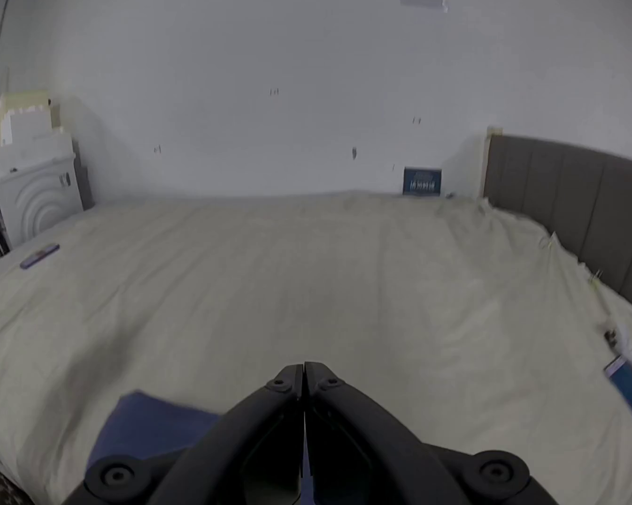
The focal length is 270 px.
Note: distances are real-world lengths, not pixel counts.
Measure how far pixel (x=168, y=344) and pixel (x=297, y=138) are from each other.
39.1 inches
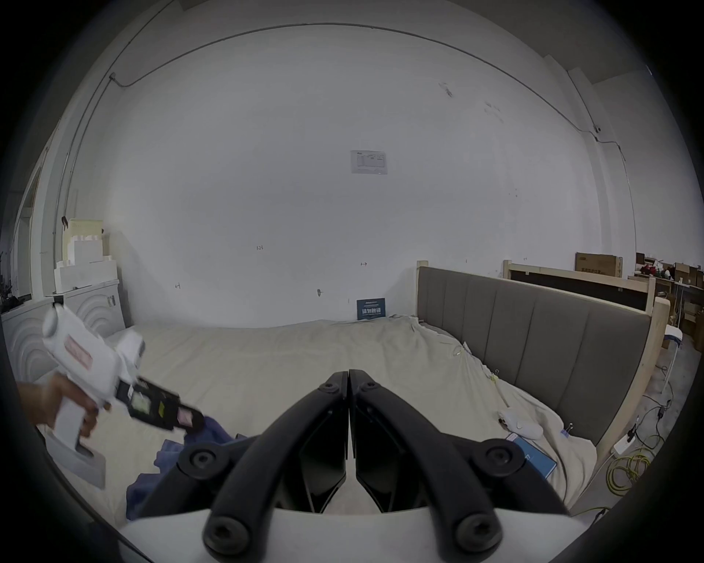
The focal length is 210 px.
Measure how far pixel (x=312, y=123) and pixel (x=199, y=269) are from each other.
46.2 inches
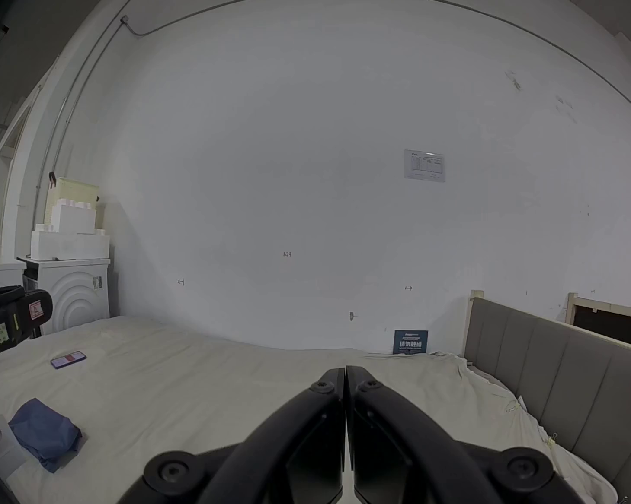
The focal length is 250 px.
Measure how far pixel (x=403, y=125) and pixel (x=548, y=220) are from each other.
41.8 inches
